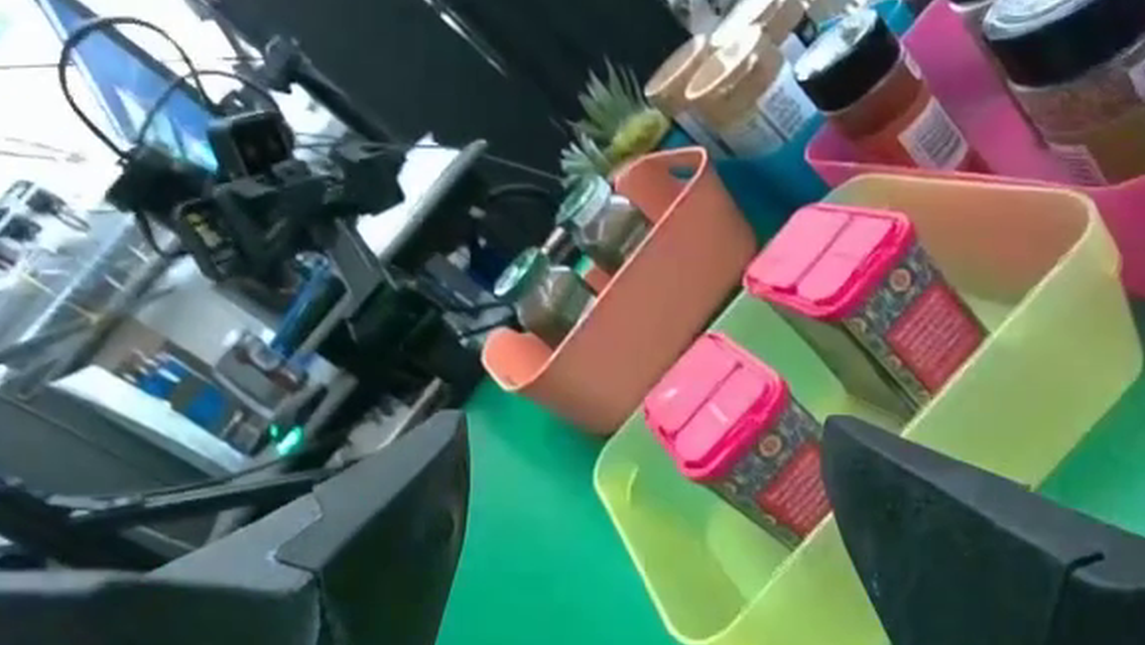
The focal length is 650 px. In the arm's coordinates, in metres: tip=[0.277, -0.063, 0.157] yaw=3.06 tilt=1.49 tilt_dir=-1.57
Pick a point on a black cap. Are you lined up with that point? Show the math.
Black cap: at (1072, 14)
Spot straight below the gripper: below the picture
Gap right in the picture: about 0.138 m
Gap up in the picture: about 0.124 m
Picture right, in the arm's axes = (cos(yaw), sin(yaw)) = (cos(3.06), sin(3.06)) = (-0.997, 0.082)
Picture up, in the arm's axes = (-sin(yaw), cos(yaw)) = (-0.082, -0.997)
Move = gap right * picture right + gap up * picture up = 0.138 * (-0.997, 0.082) + 0.124 * (-0.082, -0.997) = (-0.148, -0.112) m
Target = tip + move = (0.277, -0.063) + (-0.148, -0.112) = (0.129, -0.175) m
Length of the move = sqrt((-0.148)^2 + (-0.112)^2) = 0.186 m
Lined up (within 0.02 m)? 0.186 >= 0.02, so no
